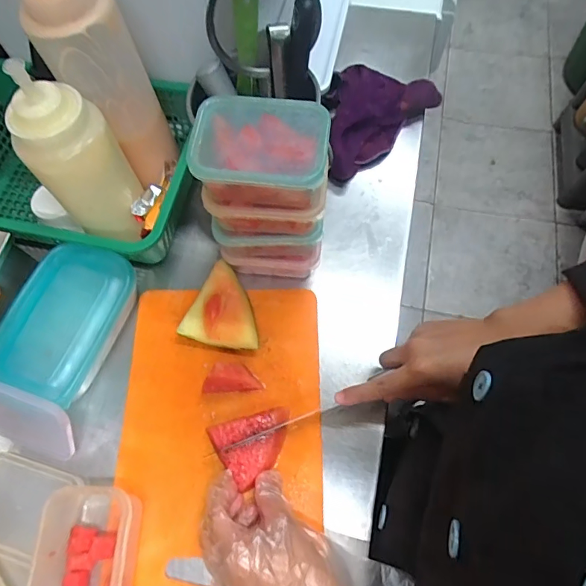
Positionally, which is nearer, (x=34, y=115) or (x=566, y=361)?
(x=566, y=361)

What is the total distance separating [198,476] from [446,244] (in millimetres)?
1226

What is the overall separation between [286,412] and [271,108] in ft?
0.94

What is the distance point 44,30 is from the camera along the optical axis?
1.119 feet

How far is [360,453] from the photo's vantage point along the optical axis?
43.6cm

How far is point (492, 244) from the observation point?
144.0cm

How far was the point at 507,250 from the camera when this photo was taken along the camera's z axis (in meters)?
1.43

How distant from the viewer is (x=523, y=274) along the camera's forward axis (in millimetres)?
1388

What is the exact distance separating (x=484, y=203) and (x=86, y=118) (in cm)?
139.7

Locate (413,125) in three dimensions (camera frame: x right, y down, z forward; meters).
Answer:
(0.161, -0.224, 0.585)

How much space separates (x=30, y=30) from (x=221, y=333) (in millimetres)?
310

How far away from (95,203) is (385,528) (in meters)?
0.40

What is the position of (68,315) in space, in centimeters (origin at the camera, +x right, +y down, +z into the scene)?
(-23.2, 2.3, 44.9)

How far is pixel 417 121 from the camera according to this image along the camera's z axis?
1.929 feet

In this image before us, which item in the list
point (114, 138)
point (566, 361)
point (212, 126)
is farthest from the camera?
point (114, 138)

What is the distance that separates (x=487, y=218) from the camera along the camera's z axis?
146.3 centimetres

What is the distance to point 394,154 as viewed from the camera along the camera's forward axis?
0.57 metres

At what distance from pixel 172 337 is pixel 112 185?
0.17 meters

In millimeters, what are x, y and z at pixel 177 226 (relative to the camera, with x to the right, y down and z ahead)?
(-134, -77, 503)

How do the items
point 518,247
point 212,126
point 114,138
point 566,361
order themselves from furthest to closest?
point 518,247, point 114,138, point 212,126, point 566,361

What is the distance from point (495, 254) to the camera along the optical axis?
4.692ft

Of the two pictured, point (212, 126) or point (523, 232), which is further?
point (523, 232)
